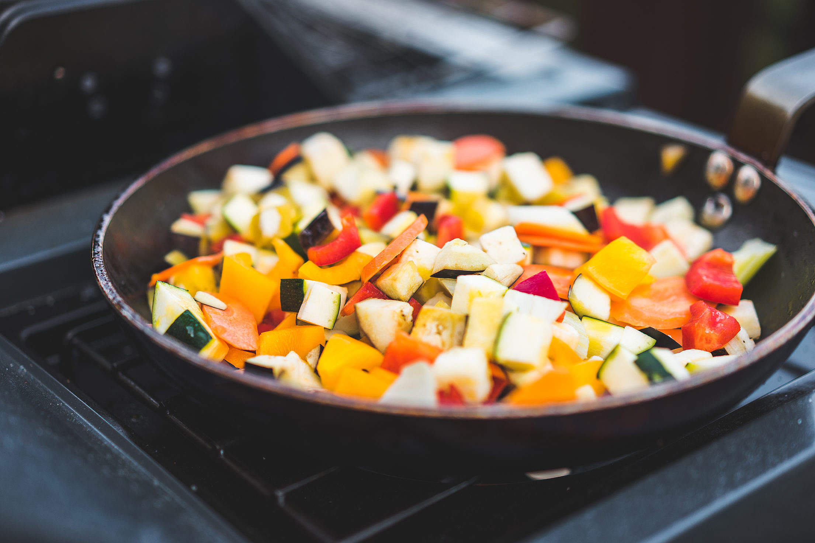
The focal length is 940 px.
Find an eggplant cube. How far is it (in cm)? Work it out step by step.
Pixel: (383, 320)
Edges: (357, 320), (412, 318)
Size in the image = sqrt((412 - 357)**2 + (320 - 318)**2) = 55 px
Actual size ~ 1.9 cm
Depth = focal length * actual size / size in the image = 940 * 1.9 / 55 = 32.5 cm
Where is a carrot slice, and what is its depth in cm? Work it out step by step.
Pixel: (560, 243)
Edges: (517, 237), (602, 247)
Size in the image = sqrt((602 - 517)**2 + (247 - 237)**2) = 86 px
Actual size ~ 3.5 cm
Depth = focal length * actual size / size in the image = 940 * 3.5 / 86 = 38.3 cm
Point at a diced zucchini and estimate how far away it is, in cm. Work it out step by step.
Pixel: (546, 216)
Edges: (507, 210), (588, 230)
Size in the image = sqrt((588 - 507)**2 + (230 - 210)**2) = 83 px
Actual size ~ 3.5 cm
Depth = focal length * actual size / size in the image = 940 * 3.5 / 83 = 39.6 cm
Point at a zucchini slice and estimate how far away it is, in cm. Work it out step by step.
Pixel: (622, 372)
Edges: (608, 355), (637, 389)
Size in the image = sqrt((637 - 608)**2 + (389 - 355)**2) = 45 px
Actual size ~ 1.4 cm
Depth = focal length * actual size / size in the image = 940 * 1.4 / 45 = 29.2 cm
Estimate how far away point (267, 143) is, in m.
0.442
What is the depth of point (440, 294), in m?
0.350
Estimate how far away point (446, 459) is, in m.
0.283
